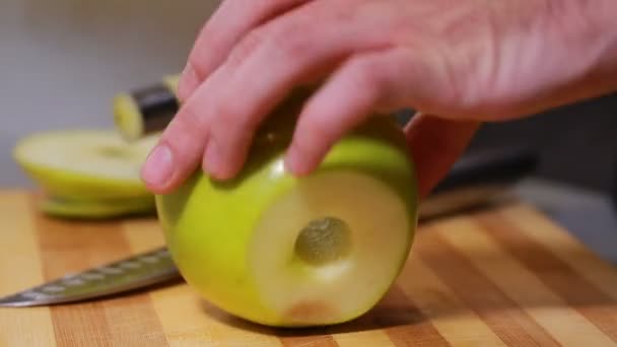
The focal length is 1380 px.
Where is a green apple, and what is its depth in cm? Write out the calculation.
Pixel: (298, 227)
Edge pixels: (177, 262), (416, 195)
Apparent size = √((416 - 177)² + (262 - 195)²) = 248 px
True size ≈ 7.6 cm
Depth = focal length × true size / apparent size = 1380 × 7.6 / 248 = 42.3 cm
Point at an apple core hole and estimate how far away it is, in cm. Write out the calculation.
Pixel: (324, 241)
Edge pixels: (295, 253), (350, 231)
Apparent size = √((350 - 295)² + (253 - 231)²) = 59 px
True size ≈ 1.9 cm
Depth = focal length × true size / apparent size = 1380 × 1.9 / 59 = 44.4 cm
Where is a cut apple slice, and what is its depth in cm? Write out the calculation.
Pixel: (84, 163)
Edge pixels: (13, 156), (139, 168)
Apparent size = √((139 - 13)² + (168 - 156)²) = 127 px
True size ≈ 5.2 cm
Depth = focal length × true size / apparent size = 1380 × 5.2 / 127 = 56.5 cm
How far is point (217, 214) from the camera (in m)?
0.413
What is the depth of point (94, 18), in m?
0.672
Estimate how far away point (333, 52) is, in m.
0.396
